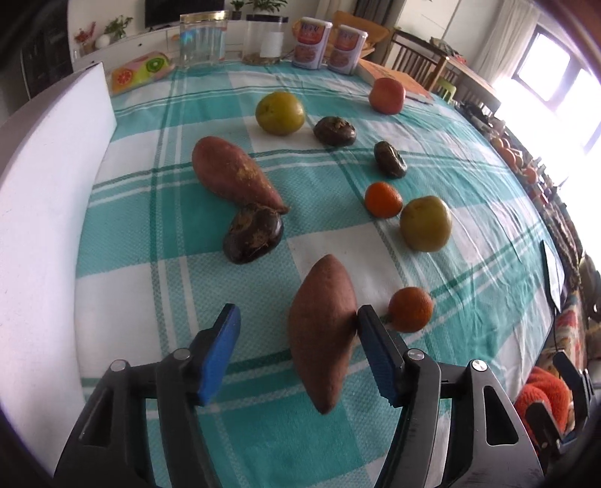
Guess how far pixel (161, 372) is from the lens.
6.1 cm.

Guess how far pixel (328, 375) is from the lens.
9.9 cm.

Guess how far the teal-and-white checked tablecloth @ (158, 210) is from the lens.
15.8 cm.

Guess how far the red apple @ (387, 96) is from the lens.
28.5 cm.

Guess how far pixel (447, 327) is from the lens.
15.5 cm.

